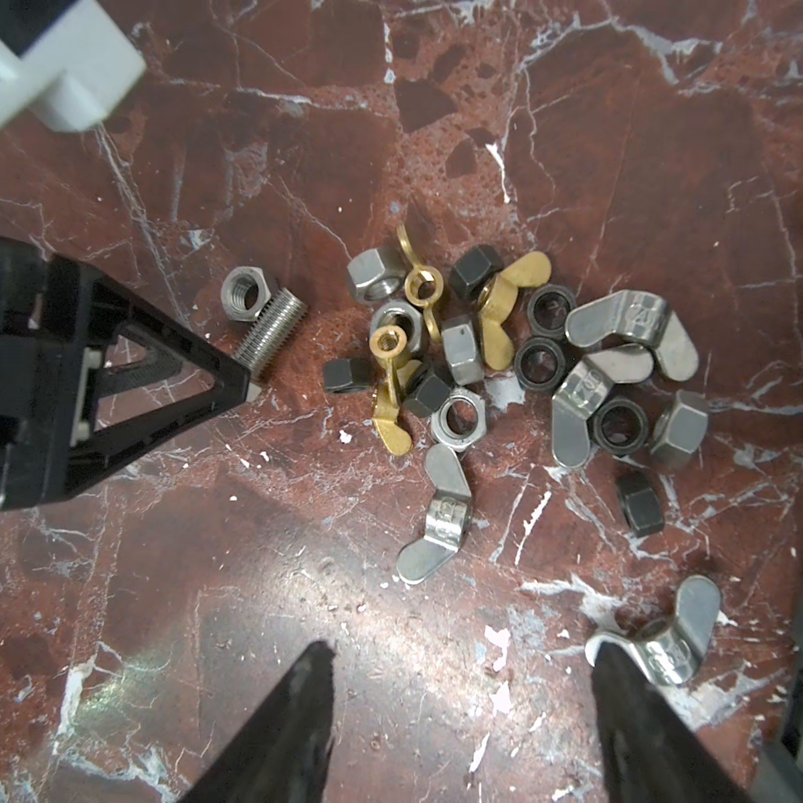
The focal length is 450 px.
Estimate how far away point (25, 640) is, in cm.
24.2
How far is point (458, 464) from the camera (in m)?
0.194
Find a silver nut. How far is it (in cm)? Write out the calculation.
Position in the image: (378, 269)
Edges: (349, 286), (405, 262)
Span in the image = sqrt((405 - 349)^2 + (286 - 262)^2) = 61 px
Actual span ≈ 2.5 cm
Depth = focal length * actual span / span in the image = 450 * 2.5 / 61 = 18.4 cm
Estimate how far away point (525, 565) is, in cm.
19.4
